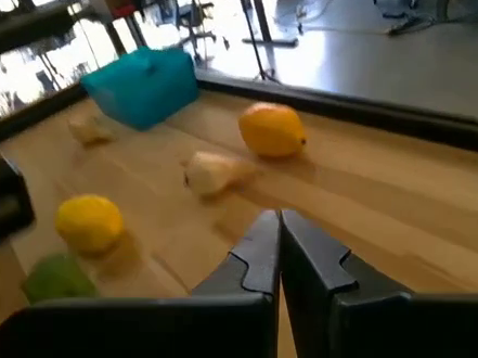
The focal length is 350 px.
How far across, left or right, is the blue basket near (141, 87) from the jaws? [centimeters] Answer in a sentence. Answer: Laterally, the blue basket near (141, 87) lies away from the gripper tips by 15.3 centimeters to the left.
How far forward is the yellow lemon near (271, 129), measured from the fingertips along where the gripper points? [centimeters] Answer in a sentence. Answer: For the fingertips to be even with the yellow lemon near (271, 129), the arm must advance 22.3 centimeters.
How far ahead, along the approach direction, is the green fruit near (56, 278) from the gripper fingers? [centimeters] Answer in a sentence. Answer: Measured along the approach axis, the fingertips are short of the green fruit near (56, 278) by 10.7 centimeters.
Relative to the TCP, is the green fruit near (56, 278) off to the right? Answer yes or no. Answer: No
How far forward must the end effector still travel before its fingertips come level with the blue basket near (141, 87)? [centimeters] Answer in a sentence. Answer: Only counting the approach direction, the blue basket near (141, 87) is forward of the fingertip plane by 36.2 centimeters.
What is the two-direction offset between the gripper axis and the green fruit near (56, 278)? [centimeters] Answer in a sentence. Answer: To line the gripper up with the green fruit near (56, 278) in its own frame, it should move 14.9 centimeters to the left and 10.8 centimeters down.
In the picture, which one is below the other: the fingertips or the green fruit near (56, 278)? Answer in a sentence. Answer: The green fruit near (56, 278) appears below the fingertips in the picture.
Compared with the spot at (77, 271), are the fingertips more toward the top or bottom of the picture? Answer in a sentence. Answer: The fingertips are closer to the top edge than the spot at (77, 271).
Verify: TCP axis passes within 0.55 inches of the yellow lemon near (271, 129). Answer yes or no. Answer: No
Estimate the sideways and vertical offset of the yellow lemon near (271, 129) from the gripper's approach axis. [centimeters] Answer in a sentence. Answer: The sideways and vertical offset from the gripper's axis to the yellow lemon near (271, 129) is 0.8 centimeters to the right and 3.1 centimeters down.
